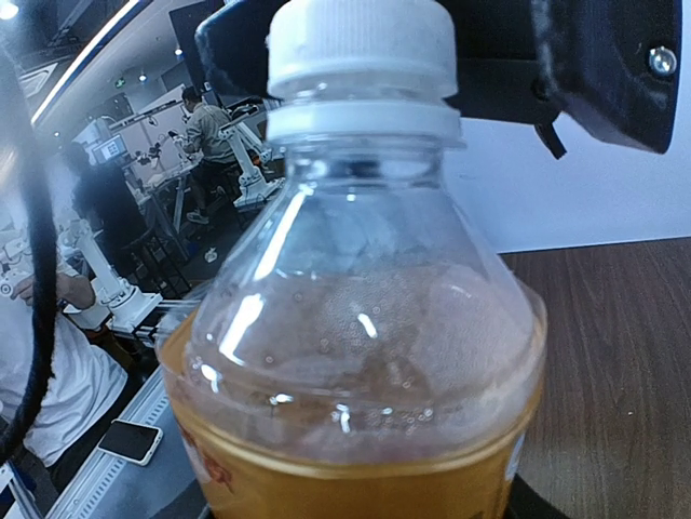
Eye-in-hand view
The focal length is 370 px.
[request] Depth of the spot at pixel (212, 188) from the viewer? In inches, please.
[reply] about 141.5 inches
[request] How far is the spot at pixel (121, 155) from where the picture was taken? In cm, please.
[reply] about 283.7 centimeters
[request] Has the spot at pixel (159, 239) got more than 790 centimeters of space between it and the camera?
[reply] no
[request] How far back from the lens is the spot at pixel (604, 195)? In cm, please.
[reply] about 58.0 centimeters
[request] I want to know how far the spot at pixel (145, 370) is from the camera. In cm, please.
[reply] about 84.3 centimeters
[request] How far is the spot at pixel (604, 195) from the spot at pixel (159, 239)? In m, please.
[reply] about 3.457 meters
